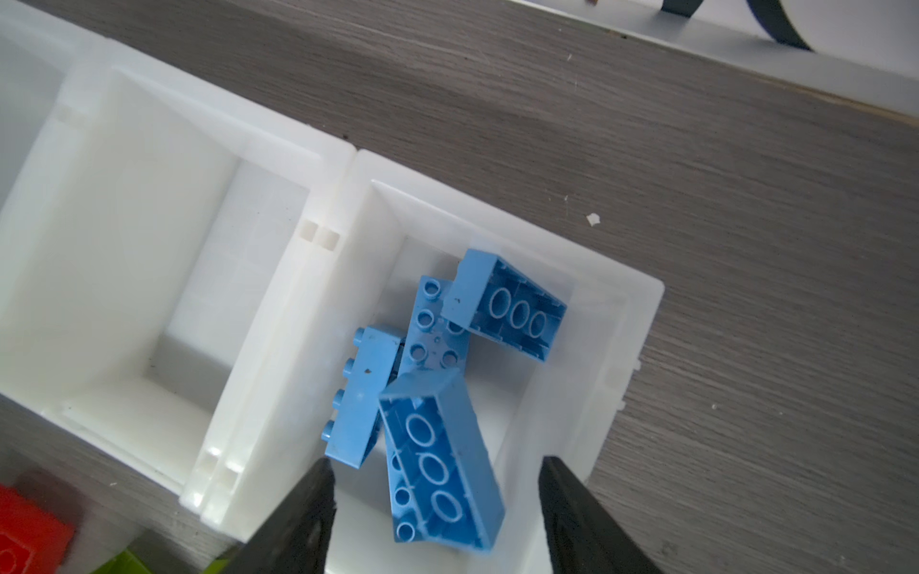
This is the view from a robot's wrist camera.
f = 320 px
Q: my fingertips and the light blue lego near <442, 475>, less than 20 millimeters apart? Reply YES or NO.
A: NO
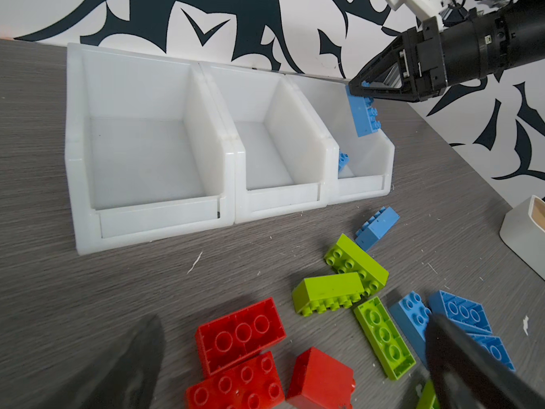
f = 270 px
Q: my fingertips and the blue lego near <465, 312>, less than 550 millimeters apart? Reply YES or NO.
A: YES
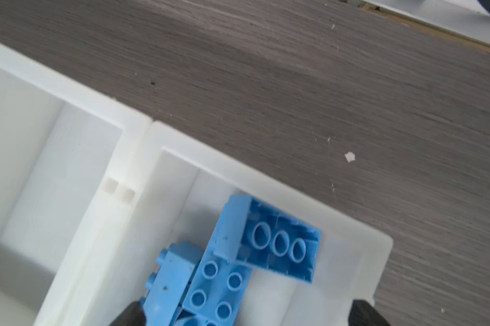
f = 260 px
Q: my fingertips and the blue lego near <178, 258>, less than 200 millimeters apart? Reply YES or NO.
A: YES
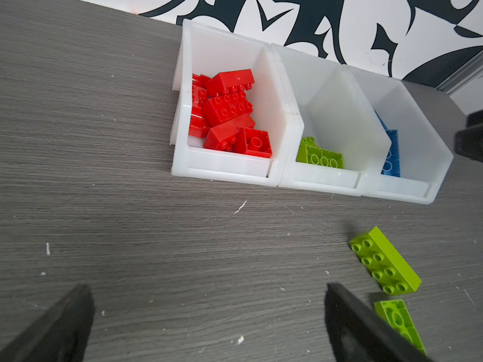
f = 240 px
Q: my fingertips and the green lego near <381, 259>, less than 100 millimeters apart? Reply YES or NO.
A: NO
